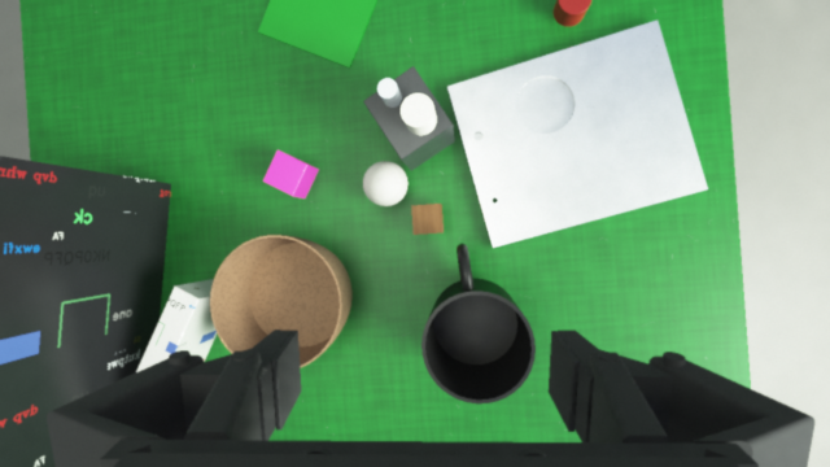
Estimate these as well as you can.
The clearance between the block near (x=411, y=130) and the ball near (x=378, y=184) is 6 millimetres.
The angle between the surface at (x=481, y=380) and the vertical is 0°.
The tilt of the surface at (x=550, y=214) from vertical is 90°.
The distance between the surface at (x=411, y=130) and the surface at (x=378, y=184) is 66 millimetres.
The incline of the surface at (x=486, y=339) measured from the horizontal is 0°.
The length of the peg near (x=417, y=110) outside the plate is 30 millimetres.
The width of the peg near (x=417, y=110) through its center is 26 millimetres.
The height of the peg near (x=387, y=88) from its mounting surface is 27 millimetres.
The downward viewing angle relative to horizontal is 84°.
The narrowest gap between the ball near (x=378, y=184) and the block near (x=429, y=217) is 12 millimetres.
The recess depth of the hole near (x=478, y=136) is 6 millimetres.
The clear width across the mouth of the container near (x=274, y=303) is 119 millimetres.
